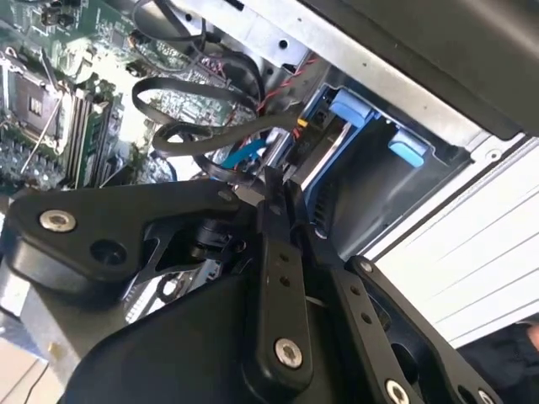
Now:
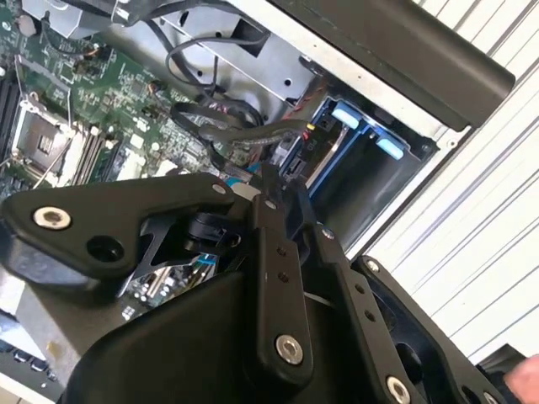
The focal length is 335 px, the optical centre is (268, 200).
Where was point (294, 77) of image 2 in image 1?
[289, 38]
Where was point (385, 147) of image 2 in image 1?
[399, 153]
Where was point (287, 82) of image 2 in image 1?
[283, 44]
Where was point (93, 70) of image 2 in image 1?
[65, 19]
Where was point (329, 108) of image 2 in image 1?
[328, 97]
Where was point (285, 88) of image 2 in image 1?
[280, 52]
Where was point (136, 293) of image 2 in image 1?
hidden
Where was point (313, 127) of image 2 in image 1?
[306, 124]
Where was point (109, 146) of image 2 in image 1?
[99, 111]
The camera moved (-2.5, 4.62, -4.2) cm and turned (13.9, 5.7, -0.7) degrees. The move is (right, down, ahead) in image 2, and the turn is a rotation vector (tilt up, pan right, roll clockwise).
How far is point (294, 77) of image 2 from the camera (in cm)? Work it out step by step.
Match in image 1: (289, 38)
Lens distortion: small
Without the rotation = (289, 38) rotated by (-13.9, -5.7, 0.7) degrees = (256, 130)
Parallax in y = 130 - 77 = 53 px
Pixels from centre = 130 - 200 = -70 px
Depth = (focal length * move down - pixels from centre * move ahead) / parallax = (335 * 4.62 - (-70) * (-4.2)) / 53 = (1547.7 - 294) / 53 = 1253.7 / 53 = 23.7 cm
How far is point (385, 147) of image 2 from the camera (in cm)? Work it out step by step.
Match in image 1: (399, 153)
Lens distortion: small
Without the rotation = (399, 153) rotated by (-13.9, -5.7, 0.7) degrees = (361, 236)
Parallax in y = 236 - 147 = 89 px
Pixels from centre = 236 - 200 = 36 px
Depth = (focal length * move down - pixels from centre * move ahead) / parallax = (335 * 4.62 - 36 * (-4.2)) / 89 = (1547.7 - (-151.2)) / 89 = 1698.9 / 89 = 19.1 cm
